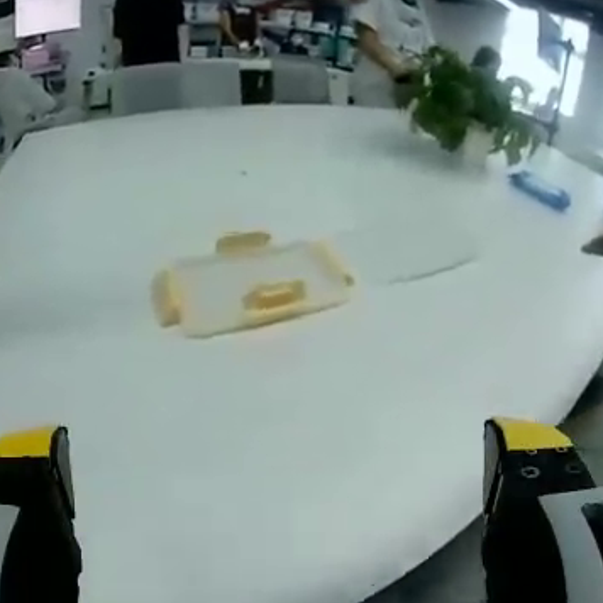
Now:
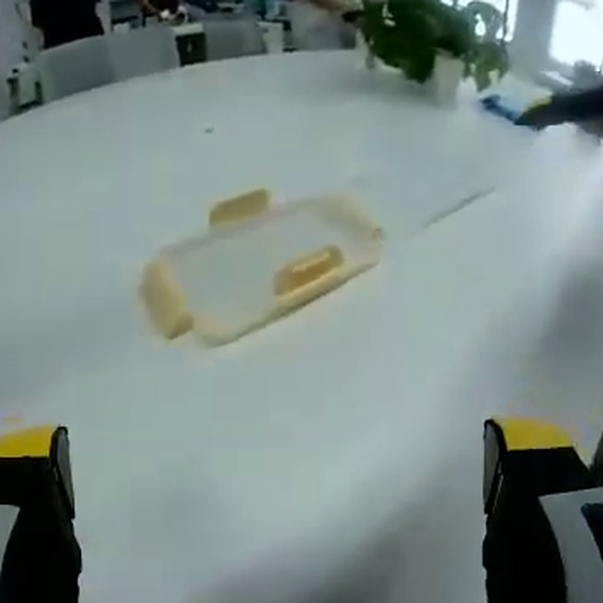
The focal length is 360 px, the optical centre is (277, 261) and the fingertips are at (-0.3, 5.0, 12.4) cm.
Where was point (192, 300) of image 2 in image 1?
[184, 303]
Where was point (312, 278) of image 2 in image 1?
[280, 304]
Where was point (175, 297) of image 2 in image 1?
[172, 298]
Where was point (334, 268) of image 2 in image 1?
[300, 299]
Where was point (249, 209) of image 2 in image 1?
[250, 243]
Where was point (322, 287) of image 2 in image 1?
[286, 311]
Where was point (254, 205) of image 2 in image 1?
[255, 242]
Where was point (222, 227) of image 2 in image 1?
[225, 254]
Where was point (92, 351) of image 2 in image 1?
[104, 324]
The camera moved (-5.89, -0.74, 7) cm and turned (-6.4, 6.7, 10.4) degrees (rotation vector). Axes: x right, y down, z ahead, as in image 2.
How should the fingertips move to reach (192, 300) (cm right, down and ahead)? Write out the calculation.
Same point in image 1: (184, 303)
Lens distortion: small
With the camera's turn undone = (184, 303) rotated by (6.4, -6.7, -10.4) degrees = (145, 284)
Parallax in x = 145 - 192 = -47 px
Pixels from centre = 145 - 277 = -132 px
Depth = (focal length · move right - pixels from centre · move ahead) / parallax = (360 · (-5.89) - (-132) · 7) / (-47) = (-2120.4 - (-924)) / (-47) = -1196.4 / (-47) = 25.5 cm
Right of the camera ≈ -6.2 cm
Down from the camera ≈ 2.9 cm
Offset = (right, down, depth) - fingertips = (-6.2, 2.9, 25.5) - (-0.3, 5.0, 12.4) = (-5.9, -2.1, 13.1) cm
Would the fingertips close on that exact spot? no
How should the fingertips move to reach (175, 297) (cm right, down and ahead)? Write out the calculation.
Same point in image 1: (172, 298)
Lens distortion: small
With the camera's turn undone = (172, 298) rotated by (6.4, -6.7, -10.4) degrees = (131, 281)
Parallax in x = 131 - 175 = -44 px
Pixels from centre = 131 - 277 = -146 px
Depth = (focal length · move right - pixels from centre · move ahead) / parallax = (360 · (-5.89) - (-146) · 7) / (-44) = (-2120.4 - (-1022)) / (-44) = -1098.4 / (-44) = 25.0 cm
Right of the camera ≈ -7.3 cm
Down from the camera ≈ 2.6 cm
Offset = (right, down, depth) - fingertips = (-7.3, 2.6, 25.0) - (-0.3, 5.0, 12.4) = (-7.0, -2.4, 12.6) cm
Would the fingertips close on that exact spot? no
